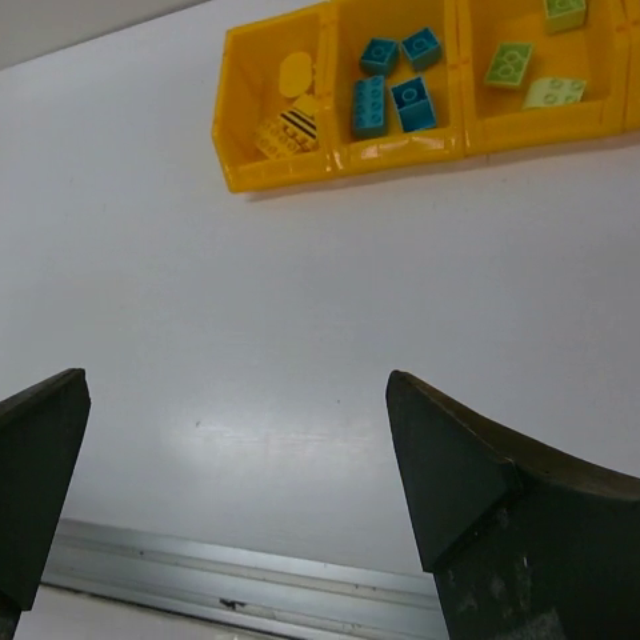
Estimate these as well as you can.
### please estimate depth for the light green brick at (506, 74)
Approx. 0.488 meters

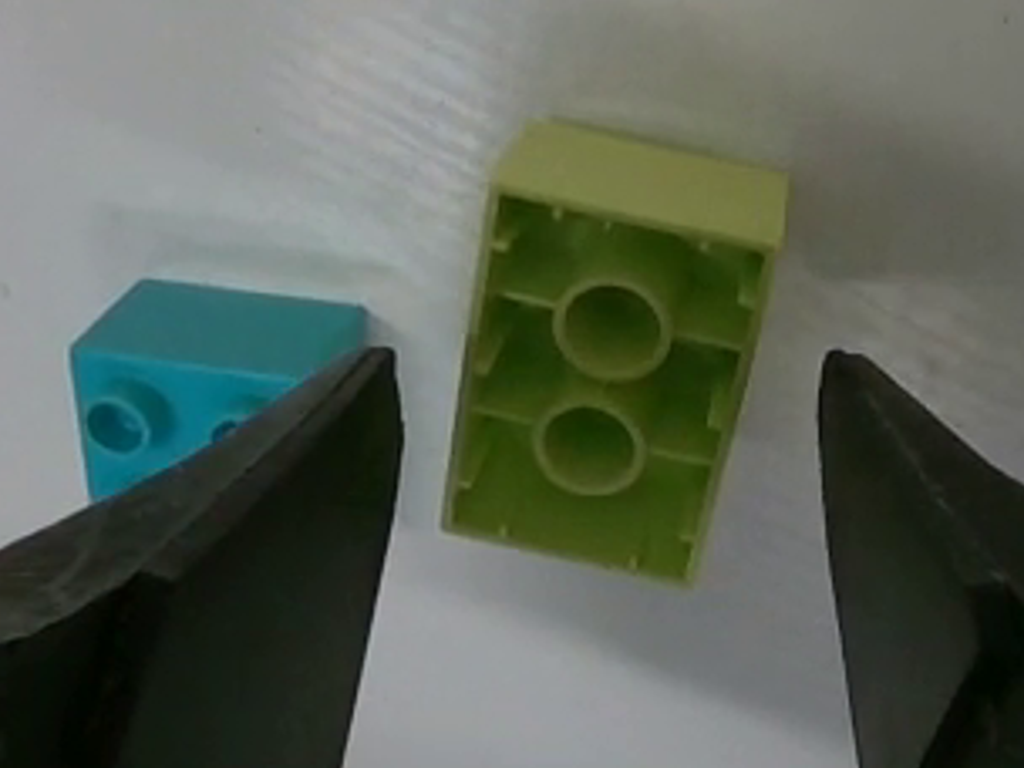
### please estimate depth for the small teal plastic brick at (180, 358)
Approx. 0.159 meters

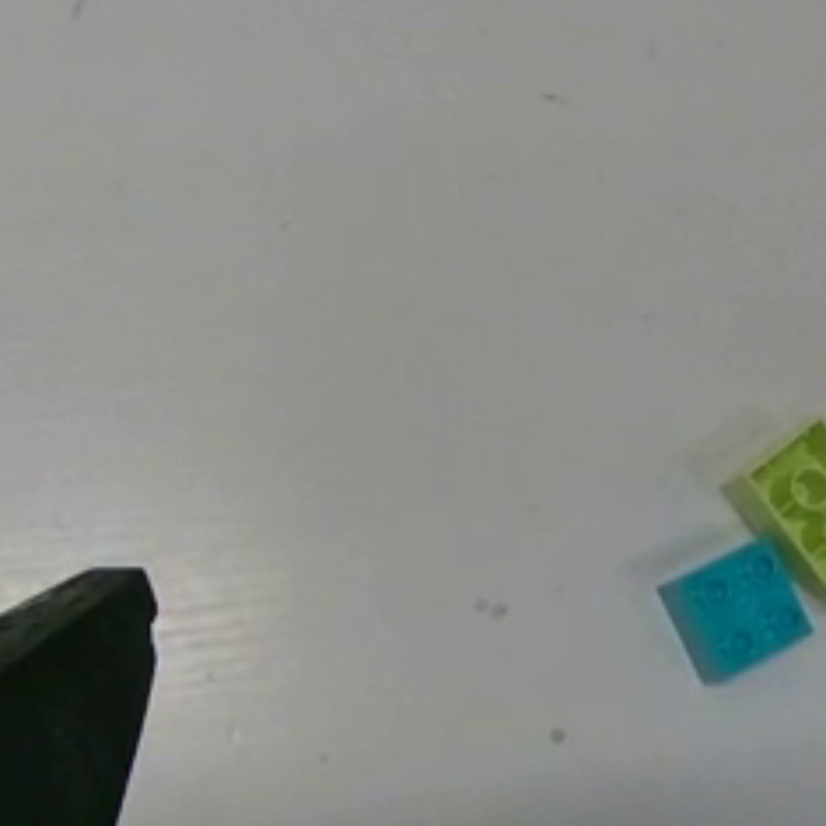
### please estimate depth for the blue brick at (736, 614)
Approx. 0.389 meters

